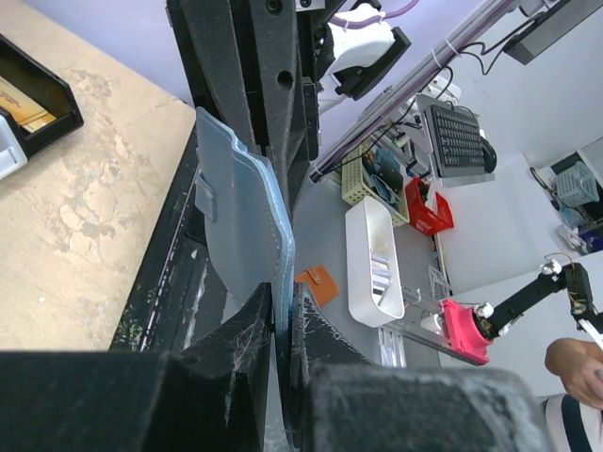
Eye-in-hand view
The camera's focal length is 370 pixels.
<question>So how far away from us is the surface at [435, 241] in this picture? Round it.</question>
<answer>341 centimetres</answer>
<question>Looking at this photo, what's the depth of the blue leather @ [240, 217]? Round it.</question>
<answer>16 centimetres</answer>
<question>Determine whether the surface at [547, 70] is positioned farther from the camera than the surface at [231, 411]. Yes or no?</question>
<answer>yes</answer>
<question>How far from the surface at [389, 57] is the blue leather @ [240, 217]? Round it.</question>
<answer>43 centimetres</answer>
